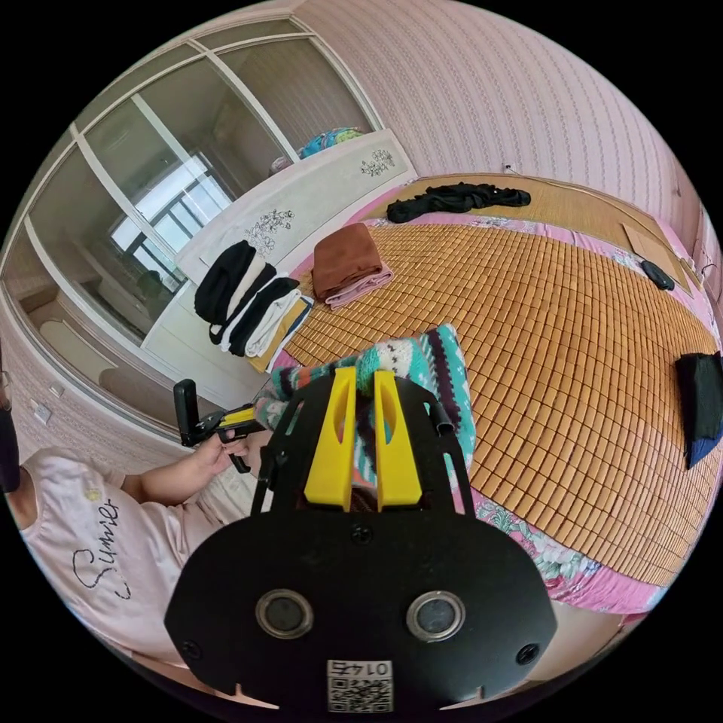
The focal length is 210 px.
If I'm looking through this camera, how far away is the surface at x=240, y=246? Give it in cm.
49.2 cm
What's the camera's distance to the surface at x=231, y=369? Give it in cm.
124.5 cm
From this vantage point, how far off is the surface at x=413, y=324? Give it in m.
0.514 m
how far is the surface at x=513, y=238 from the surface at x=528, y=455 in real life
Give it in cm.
68.9 cm
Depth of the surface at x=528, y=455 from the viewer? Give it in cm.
26.2 cm
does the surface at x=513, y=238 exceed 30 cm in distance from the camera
yes
